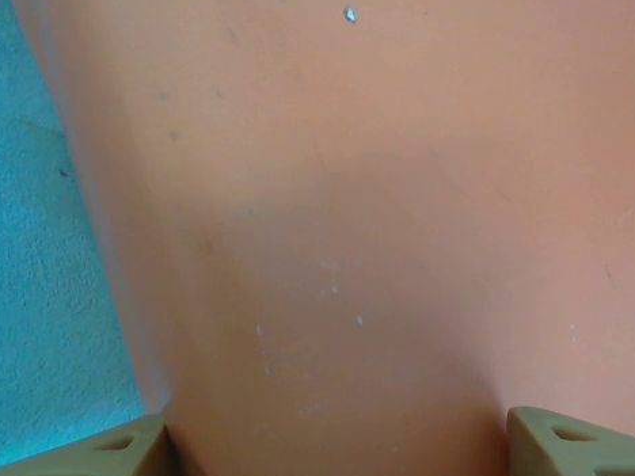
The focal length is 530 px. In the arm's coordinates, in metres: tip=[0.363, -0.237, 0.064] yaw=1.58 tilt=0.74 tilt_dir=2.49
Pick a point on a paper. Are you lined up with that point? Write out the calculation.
Paper: at (381, 193)
Going straight down, the gripper lands at: (339, 436)
Error right in the picture ~ -0.003 m
Error up in the picture ~ 0.040 m
Picture right, in the arm's axes = (cos(yaw), sin(yaw)) = (cos(1.58), sin(1.58)) = (-0.009, 1.000)
Picture up, in the arm's axes = (-sin(yaw), cos(yaw)) = (-1.000, -0.009)
Move = error right * picture right + error up * picture up = -0.003 * (-0.009, 1.000) + 0.040 * (-1.000, -0.009) = (-0.040, -0.003) m
Goal = tip + move = (0.363, -0.237) + (-0.040, -0.003) = (0.323, -0.240) m
Distance to move = sqrt((-0.040)**2 + (-0.003)**2) = 0.040 m
Lined up (within 0.02 m)? 0.040 >= 0.02, so no
